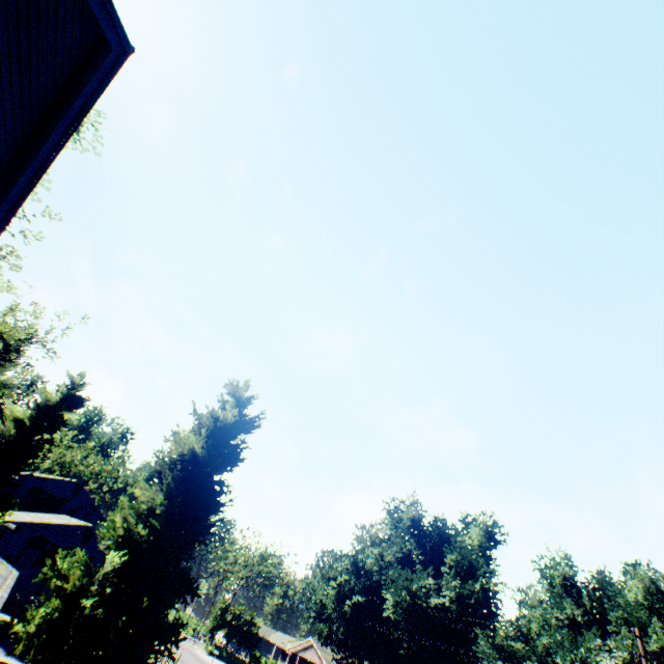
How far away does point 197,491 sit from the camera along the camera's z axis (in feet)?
59.4

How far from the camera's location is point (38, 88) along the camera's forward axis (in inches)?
227

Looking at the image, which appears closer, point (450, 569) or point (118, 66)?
point (118, 66)

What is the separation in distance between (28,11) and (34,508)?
4820 cm

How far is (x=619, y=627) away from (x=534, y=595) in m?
12.1

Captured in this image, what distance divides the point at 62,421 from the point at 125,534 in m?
18.1

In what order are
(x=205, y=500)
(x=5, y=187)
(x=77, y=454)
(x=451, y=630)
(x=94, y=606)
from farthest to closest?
1. (x=77, y=454)
2. (x=451, y=630)
3. (x=205, y=500)
4. (x=94, y=606)
5. (x=5, y=187)

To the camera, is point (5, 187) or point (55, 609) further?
point (55, 609)

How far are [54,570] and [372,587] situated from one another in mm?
32152

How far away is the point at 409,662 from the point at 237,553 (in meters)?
57.6

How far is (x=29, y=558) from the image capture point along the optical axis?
115 ft

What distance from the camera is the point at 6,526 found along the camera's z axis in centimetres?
2853

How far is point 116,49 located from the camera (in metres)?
5.99

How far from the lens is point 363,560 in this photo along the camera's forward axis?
39594 mm

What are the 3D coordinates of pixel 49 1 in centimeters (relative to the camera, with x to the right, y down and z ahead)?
(-421, -492, 494)

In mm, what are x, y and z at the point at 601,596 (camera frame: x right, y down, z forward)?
(36365, 35665, 44844)

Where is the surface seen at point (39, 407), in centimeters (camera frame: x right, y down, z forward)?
(-2517, 648, 2861)

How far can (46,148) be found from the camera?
6.24 meters

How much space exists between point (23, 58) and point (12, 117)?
105 centimetres

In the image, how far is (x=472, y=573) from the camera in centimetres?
3491

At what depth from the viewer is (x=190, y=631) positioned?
71.3 m

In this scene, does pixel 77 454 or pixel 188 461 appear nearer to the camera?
pixel 188 461

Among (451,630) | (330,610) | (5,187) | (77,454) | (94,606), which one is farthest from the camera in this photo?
(77,454)
